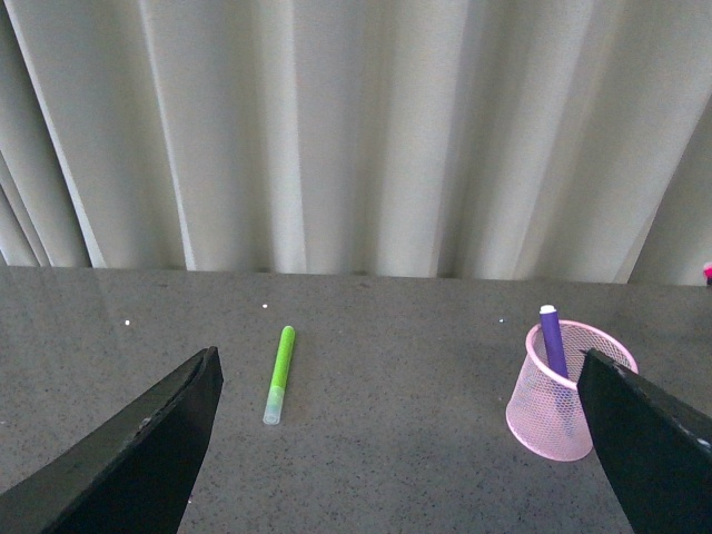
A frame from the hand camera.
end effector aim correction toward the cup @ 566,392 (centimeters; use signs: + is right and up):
+16.1, -19.0
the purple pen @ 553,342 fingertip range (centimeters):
34.0
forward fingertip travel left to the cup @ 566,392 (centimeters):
18.1
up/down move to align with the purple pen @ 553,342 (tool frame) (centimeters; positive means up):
-18.1
